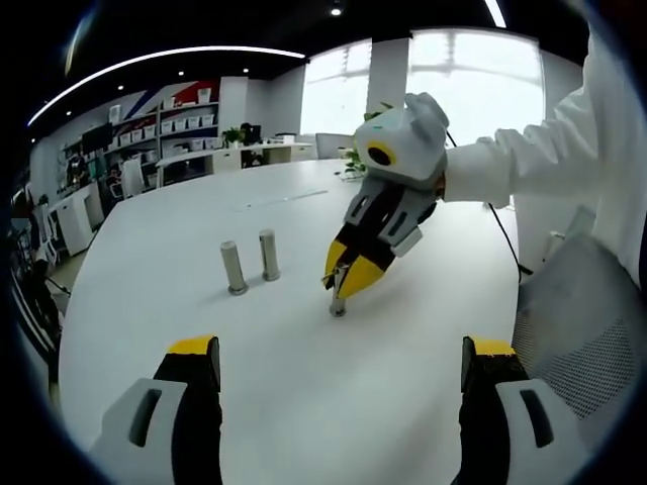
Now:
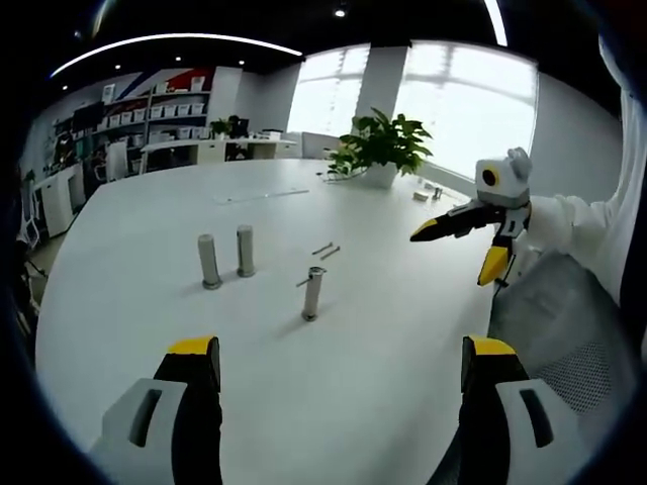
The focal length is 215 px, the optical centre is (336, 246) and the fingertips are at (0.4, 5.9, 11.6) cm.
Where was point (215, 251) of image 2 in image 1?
[238, 257]
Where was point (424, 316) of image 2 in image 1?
[451, 308]
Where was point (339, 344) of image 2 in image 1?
[368, 338]
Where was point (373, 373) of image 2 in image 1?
[402, 366]
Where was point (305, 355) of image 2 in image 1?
[334, 351]
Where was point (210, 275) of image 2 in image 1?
[236, 281]
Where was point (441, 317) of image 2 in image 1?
[467, 308]
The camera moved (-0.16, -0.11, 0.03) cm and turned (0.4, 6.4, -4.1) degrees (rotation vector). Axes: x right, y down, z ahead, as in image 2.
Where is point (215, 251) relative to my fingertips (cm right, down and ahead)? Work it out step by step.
In image 1: (238, 257)
Lens distortion: too large to triangulate
Depth ≈ 22.0 cm
Right of the camera ≈ -14.1 cm
Down from the camera ≈ 0.6 cm
Offset = (right, down, depth) - fingertips = (-14.1, 0.6, 22.0) - (0.4, 5.9, 11.6) = (-14.5, -5.3, 10.4) cm
If I closed now, would that point be between the fingertips? no
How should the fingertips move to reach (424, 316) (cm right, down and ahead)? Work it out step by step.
In image 1: (451, 308)
Lens distortion: too large to triangulate
Depth ≈ 25.8 cm
Right of the camera ≈ 11.6 cm
Down from the camera ≈ 9.4 cm
Offset = (right, down, depth) - fingertips = (11.6, 9.4, 25.8) - (0.4, 5.9, 11.6) = (11.2, 3.5, 14.2) cm
If I closed now, would that point be between the fingertips? no
